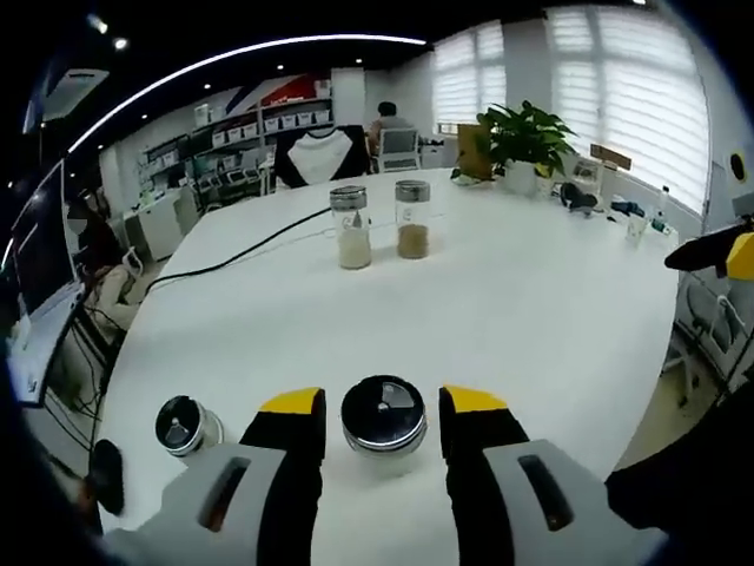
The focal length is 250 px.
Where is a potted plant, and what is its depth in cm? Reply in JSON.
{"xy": [524, 144], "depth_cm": 66.3}
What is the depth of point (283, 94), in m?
3.512
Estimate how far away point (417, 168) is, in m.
2.646
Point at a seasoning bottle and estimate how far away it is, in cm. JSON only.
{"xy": [346, 199], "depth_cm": 32.9}
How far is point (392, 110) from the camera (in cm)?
234.8
